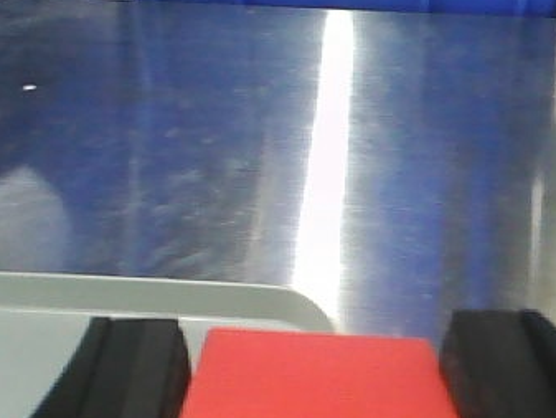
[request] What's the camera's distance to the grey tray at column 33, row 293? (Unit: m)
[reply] 0.390
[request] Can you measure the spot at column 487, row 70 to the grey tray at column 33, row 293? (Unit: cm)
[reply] 29.1
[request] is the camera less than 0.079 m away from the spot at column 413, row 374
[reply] no
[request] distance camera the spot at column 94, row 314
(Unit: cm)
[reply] 39.7
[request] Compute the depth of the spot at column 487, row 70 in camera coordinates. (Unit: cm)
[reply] 49.4
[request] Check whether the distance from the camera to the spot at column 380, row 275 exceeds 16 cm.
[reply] yes
